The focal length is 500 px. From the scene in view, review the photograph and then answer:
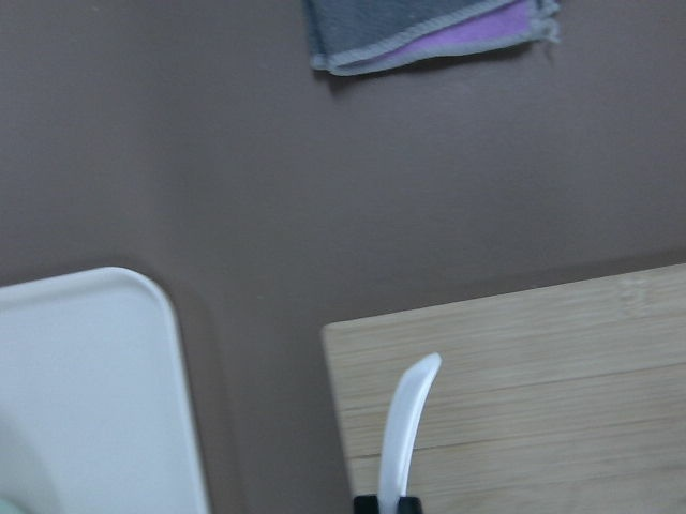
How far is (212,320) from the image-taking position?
265 millimetres

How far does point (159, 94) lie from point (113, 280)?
10.6 cm

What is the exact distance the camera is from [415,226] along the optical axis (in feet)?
0.826

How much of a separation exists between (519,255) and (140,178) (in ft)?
0.674

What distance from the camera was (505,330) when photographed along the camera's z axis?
23.0 centimetres

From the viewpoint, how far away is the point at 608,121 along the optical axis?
0.785 ft

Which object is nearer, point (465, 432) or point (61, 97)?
point (465, 432)

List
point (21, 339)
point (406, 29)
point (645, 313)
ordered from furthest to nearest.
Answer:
point (21, 339) → point (406, 29) → point (645, 313)

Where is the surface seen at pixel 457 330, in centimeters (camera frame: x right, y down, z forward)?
(5.3, 3.5, 23.3)

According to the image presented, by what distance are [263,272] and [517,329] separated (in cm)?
13.0

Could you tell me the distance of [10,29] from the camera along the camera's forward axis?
291 mm

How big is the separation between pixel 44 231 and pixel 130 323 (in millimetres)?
75

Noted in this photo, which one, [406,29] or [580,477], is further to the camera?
[406,29]

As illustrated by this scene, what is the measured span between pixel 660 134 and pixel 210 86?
0.229 metres

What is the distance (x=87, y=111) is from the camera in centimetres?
28.1

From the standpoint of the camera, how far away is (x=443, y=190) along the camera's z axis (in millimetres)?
250

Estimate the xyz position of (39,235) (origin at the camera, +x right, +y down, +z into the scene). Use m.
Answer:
(-0.174, -0.012, 0.282)

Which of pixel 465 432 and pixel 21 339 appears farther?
pixel 21 339

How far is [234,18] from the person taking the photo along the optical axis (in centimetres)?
27.0

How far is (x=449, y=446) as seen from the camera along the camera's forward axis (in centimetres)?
23.2

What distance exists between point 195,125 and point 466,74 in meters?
0.146

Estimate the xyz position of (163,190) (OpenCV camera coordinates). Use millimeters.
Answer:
(-99, -36, 272)

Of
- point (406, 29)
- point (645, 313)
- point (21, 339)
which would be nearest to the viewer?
point (645, 313)
